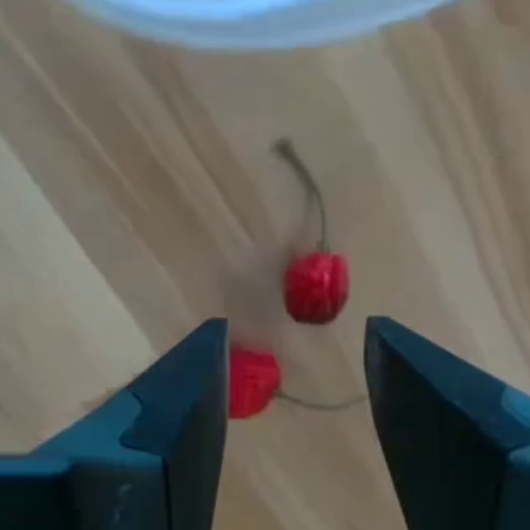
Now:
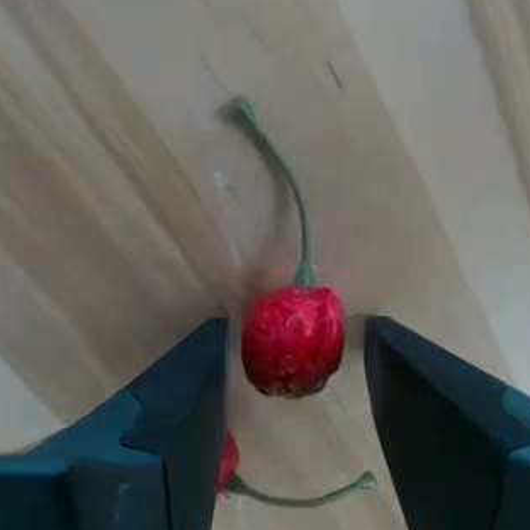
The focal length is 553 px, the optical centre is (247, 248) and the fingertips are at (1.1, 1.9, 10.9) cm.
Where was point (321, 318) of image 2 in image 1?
[334, 273]
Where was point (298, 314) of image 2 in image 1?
[319, 270]
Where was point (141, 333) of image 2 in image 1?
[217, 287]
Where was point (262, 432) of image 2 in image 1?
[295, 352]
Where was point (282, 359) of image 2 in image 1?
[309, 299]
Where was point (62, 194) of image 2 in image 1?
[174, 195]
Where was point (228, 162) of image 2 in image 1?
[277, 178]
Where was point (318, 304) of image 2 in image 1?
[332, 264]
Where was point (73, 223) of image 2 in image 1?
[180, 214]
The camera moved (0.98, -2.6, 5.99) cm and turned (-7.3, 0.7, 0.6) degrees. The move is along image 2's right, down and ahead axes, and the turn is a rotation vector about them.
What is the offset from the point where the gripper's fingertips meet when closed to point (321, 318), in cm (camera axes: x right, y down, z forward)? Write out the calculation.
Same point in image 1: (334, 273)
Lens distortion: small
With the camera's turn undone = (334, 273) rotated by (7.3, -0.7, -0.6) degrees = (327, 202)
Disparity in y = 202 - 318 = -116 px
Pixels from centre = 202 - 248 = -46 px
Depth = (focal length · move down - pixels from centre · move ahead) / disparity = (553 · (-2.6) - (-46) · 5.99) / (-116) = (-1437.8 - (-275.54)) / (-116) = -1162.26 / (-116) = 10.0 cm
Right of the camera = (x - centre x) · depth / focal length = (321 - 247) · 10.0 / 553 = 1.3 cm
Down from the camera = (y - centre y) · depth / focal length = (318 - 248) · 10.0 / 553 = 1.3 cm
Offset = (right, down, depth) - fingertips = (1.3, 1.3, 10.0) - (1.1, 1.9, 10.9) = (0.2, -0.6, -0.9) cm
Between the fingers? yes
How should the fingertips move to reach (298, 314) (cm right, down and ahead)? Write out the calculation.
Same point in image 1: (319, 270)
Lens distortion: small
With the camera's turn undone = (319, 270) rotated by (7.3, -0.7, -0.6) degrees = (312, 199)
Disparity in y = 199 - 314 = -115 px
Pixels from centre = 199 - 248 = -49 px
Depth = (focal length · move down - pixels from centre · move ahead) / disparity = (553 · (-2.6) - (-49) · 5.99) / (-115) = (-1437.8 - (-293.51)) / (-115) = -1144.29 / (-115) = 10.0 cm
Right of the camera = (x - centre x) · depth / focal length = (298 - 247) · 10.0 / 553 = 0.9 cm
Down from the camera = (y - centre y) · depth / focal length = (314 - 248) · 10.0 / 553 = 1.2 cm
Offset = (right, down, depth) - fingertips = (0.9, 1.2, 10.0) - (1.1, 1.9, 10.9) = (-0.2, -0.7, -0.9) cm
Between the fingers? yes
